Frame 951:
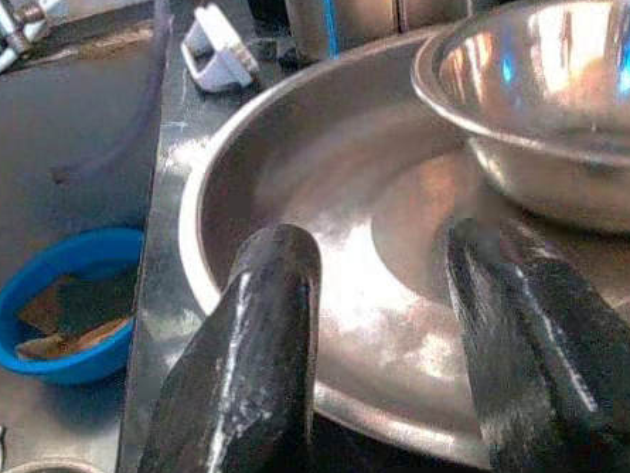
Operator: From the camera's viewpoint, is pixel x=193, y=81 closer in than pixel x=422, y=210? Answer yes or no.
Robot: No.
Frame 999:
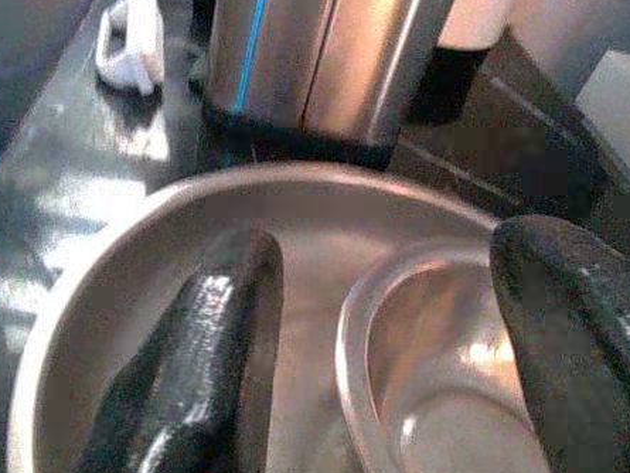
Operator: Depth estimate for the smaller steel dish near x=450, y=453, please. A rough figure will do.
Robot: 18 centimetres, roughly.
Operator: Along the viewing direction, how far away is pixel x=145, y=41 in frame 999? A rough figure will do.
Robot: It's 29 centimetres away.
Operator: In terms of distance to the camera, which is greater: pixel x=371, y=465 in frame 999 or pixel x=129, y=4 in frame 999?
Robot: Farther: pixel x=129, y=4 in frame 999
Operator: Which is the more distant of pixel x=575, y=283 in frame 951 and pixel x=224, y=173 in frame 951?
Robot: I think pixel x=224, y=173 in frame 951.
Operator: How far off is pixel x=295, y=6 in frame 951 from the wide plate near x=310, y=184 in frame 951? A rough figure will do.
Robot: Just about 12 centimetres.
